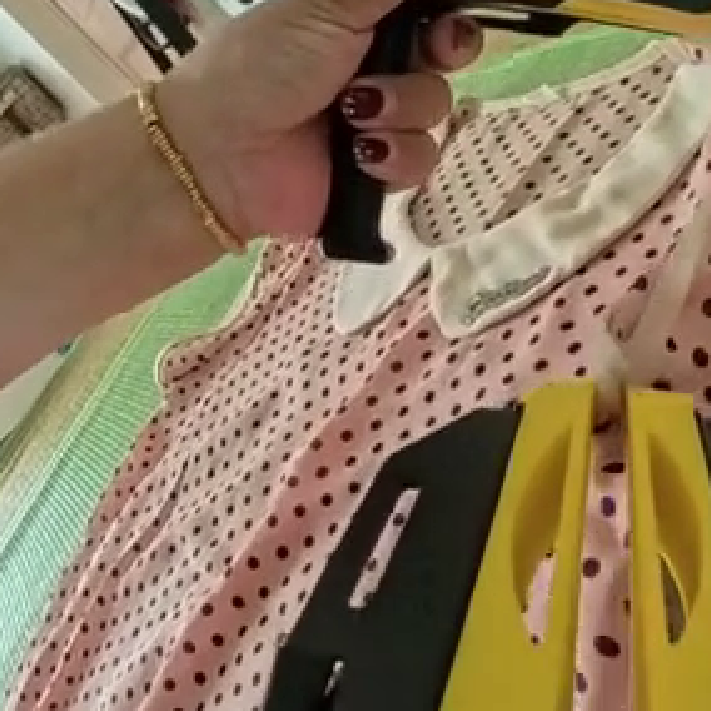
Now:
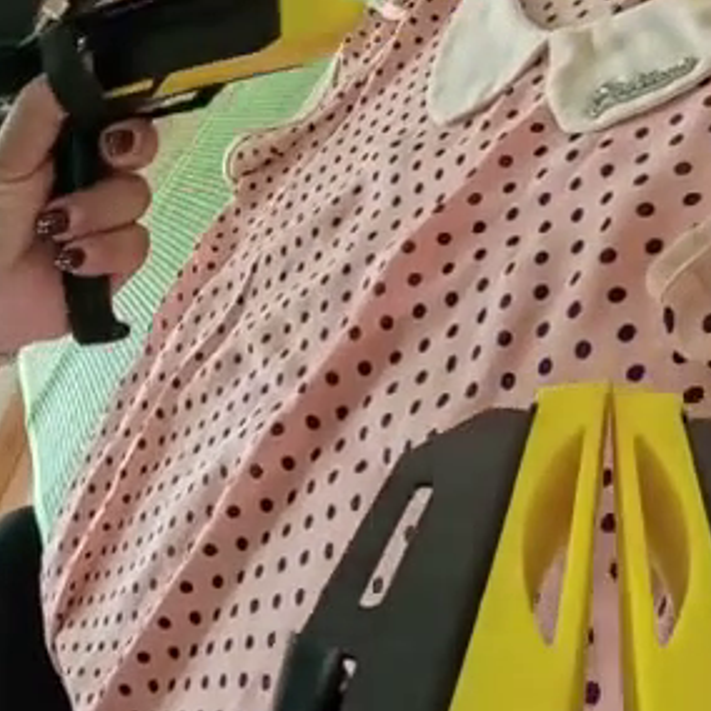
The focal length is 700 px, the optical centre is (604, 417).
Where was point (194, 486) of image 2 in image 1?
[133, 666]
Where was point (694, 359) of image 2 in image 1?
hidden
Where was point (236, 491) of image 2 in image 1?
[172, 667]
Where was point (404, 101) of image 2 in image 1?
[313, 313]
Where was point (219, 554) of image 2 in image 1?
out of view
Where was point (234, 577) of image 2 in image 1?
out of view
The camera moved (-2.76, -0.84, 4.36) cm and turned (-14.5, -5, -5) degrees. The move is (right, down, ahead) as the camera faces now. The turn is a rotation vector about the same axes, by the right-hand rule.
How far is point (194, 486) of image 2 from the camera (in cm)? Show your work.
In image 1: (133, 666)
Lens distortion: too large to triangulate
Depth ≈ 34.0 cm
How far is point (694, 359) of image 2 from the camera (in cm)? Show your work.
In image 1: hidden, so can't triangulate
Depth ≈ 20.3 cm
